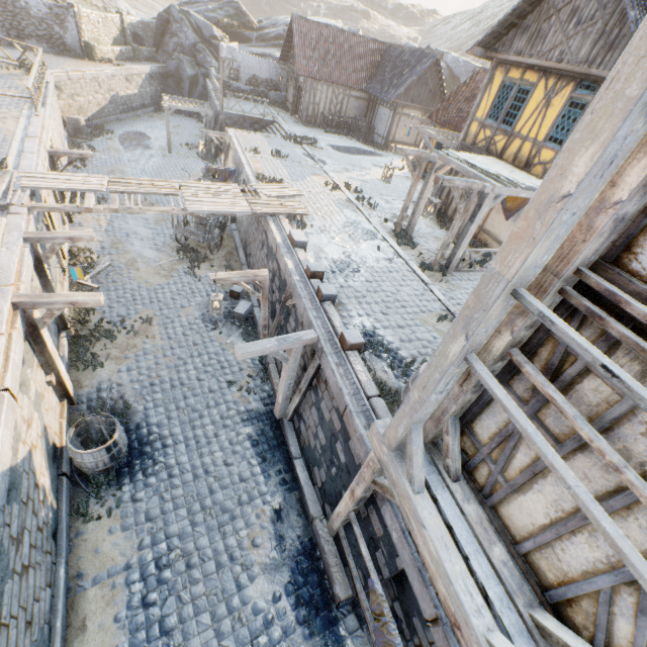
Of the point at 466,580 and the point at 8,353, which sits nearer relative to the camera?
the point at 466,580

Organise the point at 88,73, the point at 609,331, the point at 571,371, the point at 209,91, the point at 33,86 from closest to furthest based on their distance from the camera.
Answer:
the point at 609,331, the point at 571,371, the point at 33,86, the point at 88,73, the point at 209,91

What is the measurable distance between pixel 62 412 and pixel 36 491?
8.96ft

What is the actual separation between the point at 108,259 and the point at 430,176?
12.8m

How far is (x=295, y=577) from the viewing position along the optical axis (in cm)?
630

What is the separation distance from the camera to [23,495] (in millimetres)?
5051

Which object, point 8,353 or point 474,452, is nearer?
point 474,452

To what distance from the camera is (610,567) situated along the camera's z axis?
9.59 ft

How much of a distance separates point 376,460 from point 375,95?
26246 mm

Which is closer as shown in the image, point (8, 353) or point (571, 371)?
point (571, 371)

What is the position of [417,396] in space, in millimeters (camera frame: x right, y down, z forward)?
(1094, 857, 3783)

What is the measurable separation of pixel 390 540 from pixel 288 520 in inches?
112

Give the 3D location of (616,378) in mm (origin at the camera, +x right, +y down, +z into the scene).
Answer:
(1861, 350, 2057)

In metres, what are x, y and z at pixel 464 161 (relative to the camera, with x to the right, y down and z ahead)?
(4.64, -5.34, 10.65)

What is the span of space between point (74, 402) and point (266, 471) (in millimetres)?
5251

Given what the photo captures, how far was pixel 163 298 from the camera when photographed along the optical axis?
12008 mm

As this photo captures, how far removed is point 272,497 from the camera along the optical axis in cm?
754

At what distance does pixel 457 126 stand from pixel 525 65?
22.3ft

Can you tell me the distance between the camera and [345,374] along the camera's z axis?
6.67m

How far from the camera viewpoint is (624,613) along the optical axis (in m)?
2.84

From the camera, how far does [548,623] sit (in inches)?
126

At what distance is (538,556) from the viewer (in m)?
3.55

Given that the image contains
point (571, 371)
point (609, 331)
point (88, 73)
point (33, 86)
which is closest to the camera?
point (609, 331)
